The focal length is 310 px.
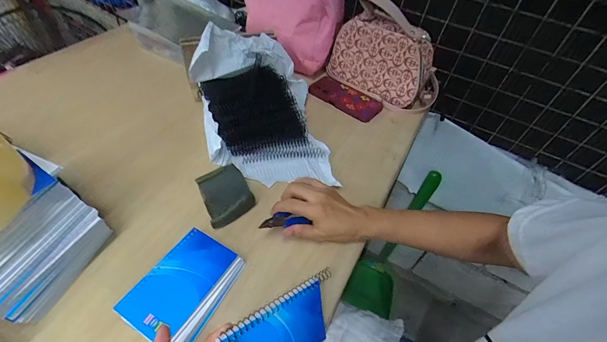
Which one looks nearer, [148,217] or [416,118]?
[148,217]

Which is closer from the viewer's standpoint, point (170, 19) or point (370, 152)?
point (370, 152)

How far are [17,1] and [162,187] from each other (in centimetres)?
202.0

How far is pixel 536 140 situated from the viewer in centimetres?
79.6

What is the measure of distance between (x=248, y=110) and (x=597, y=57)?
0.714 m

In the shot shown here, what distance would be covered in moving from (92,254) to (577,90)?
0.985 m

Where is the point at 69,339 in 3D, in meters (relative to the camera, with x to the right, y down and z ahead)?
(-0.273, 0.197, 0.358)

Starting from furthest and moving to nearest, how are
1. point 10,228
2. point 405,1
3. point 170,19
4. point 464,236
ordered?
point 170,19 > point 405,1 > point 464,236 > point 10,228

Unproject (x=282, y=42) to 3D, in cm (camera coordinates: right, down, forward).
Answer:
(-4.7, -28.9, 68.7)

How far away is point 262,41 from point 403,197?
68.4cm

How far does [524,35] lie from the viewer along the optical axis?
680 millimetres

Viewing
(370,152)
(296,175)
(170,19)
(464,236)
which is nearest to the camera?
(464,236)

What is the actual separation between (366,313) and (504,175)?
1.857 feet

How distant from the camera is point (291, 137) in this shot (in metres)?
0.597

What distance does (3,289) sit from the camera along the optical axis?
31.4cm

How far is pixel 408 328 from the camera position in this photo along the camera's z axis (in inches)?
53.55

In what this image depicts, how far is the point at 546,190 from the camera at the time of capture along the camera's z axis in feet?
2.493

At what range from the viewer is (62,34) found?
1.839 metres

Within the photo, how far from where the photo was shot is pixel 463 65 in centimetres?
76.6

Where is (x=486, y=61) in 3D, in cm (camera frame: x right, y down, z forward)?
(44.0, -26.2, 73.7)

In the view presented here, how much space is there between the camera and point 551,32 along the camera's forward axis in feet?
2.163

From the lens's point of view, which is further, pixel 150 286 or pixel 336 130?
pixel 336 130

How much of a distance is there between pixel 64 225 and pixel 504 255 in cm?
56.1
